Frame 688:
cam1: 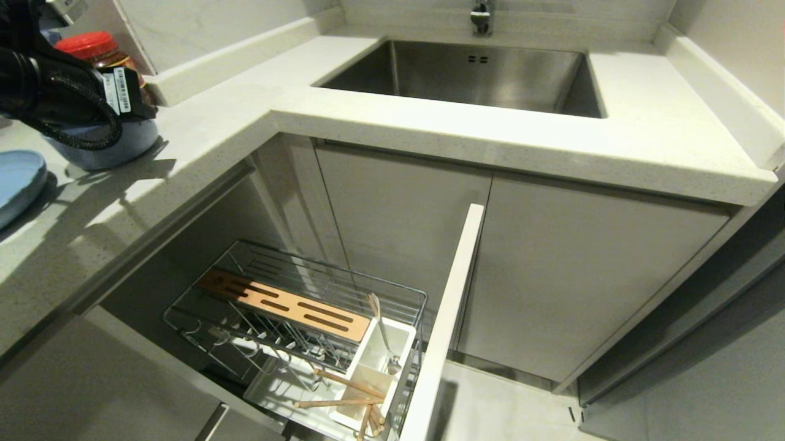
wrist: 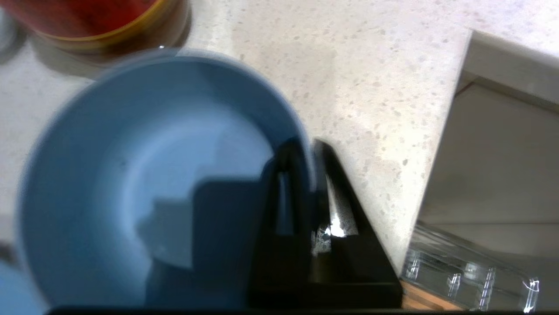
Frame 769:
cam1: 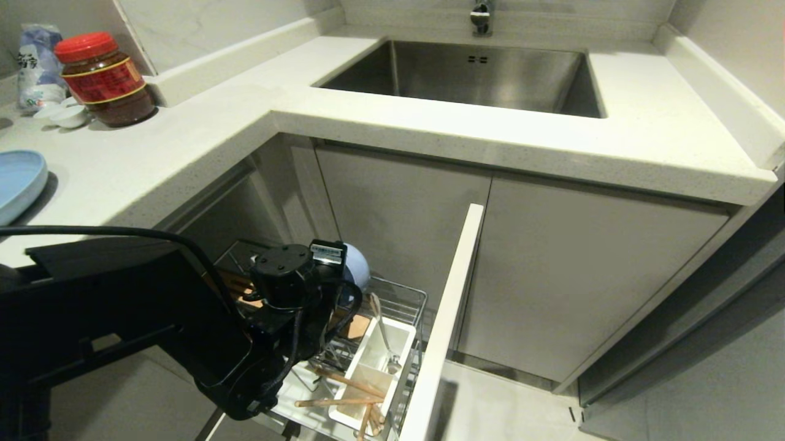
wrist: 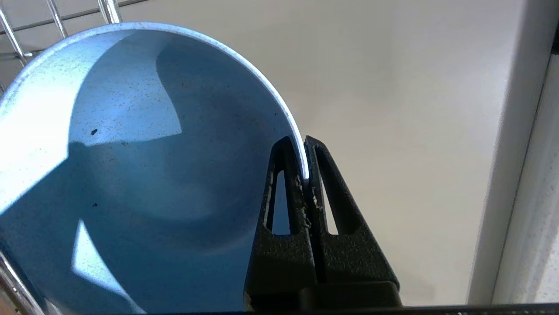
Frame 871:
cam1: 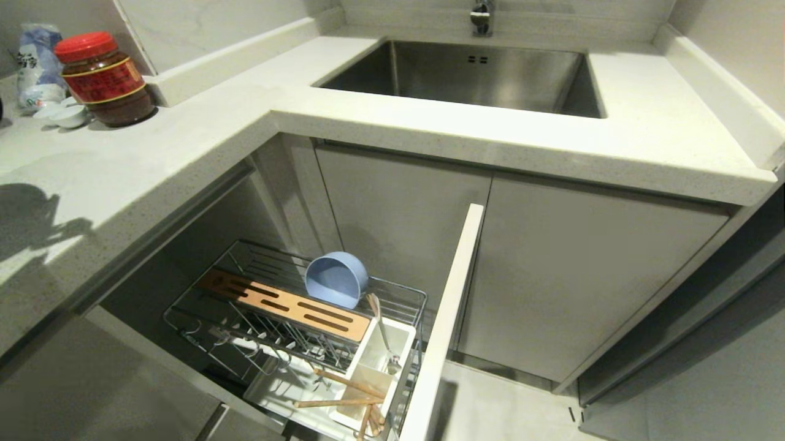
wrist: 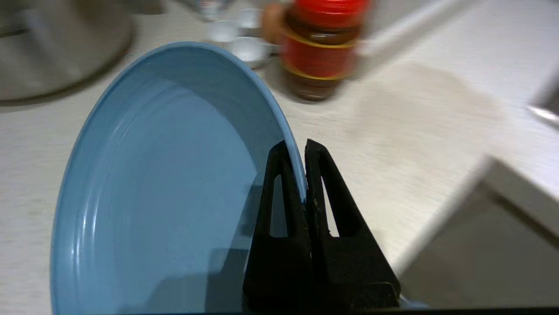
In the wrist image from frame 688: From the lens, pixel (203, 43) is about 7.5in away.
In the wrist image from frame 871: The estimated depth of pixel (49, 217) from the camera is 10.2in.
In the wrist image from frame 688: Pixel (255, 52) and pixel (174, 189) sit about 4.0in from each other.
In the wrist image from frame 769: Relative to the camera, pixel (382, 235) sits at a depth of 9.5in.
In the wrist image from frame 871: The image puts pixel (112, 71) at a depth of 14.5in.
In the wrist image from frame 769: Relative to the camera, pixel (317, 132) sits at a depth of 8.9in.
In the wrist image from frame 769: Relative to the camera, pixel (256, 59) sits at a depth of 8.4in.
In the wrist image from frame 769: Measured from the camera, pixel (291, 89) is 8.5in away.
